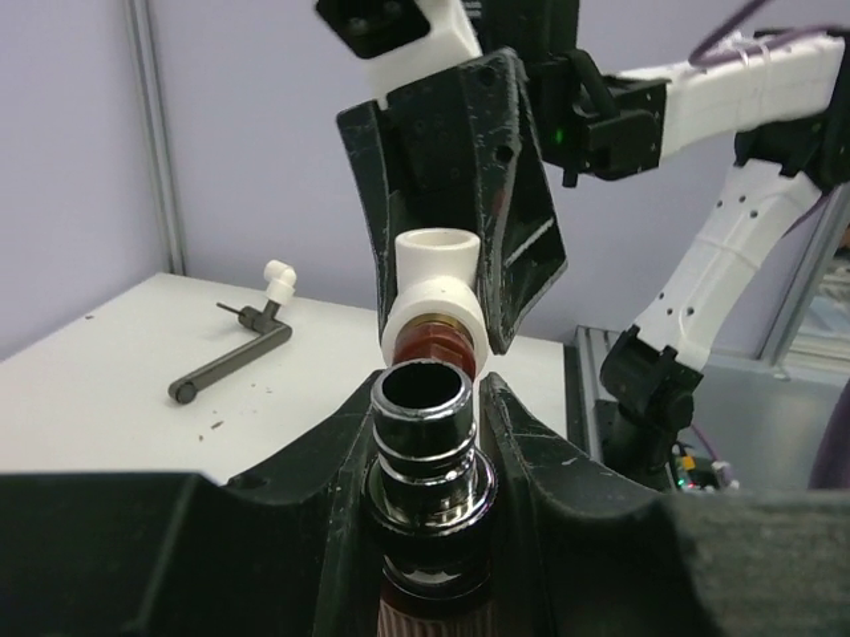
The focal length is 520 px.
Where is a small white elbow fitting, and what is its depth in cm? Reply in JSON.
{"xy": [282, 278], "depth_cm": 75.0}
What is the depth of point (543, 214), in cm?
24.4
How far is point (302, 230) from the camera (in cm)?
87.9
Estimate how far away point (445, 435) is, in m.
0.09
